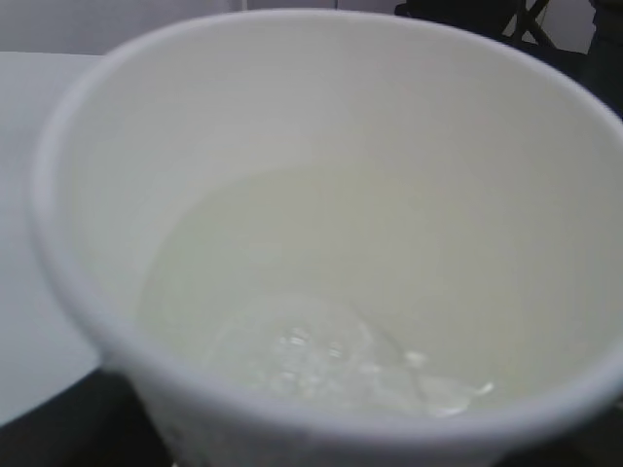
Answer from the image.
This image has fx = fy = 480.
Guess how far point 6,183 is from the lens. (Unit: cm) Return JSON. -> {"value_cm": 35.0}
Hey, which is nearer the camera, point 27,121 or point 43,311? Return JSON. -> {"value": "point 43,311"}
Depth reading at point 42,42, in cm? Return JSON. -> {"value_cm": 68.3}
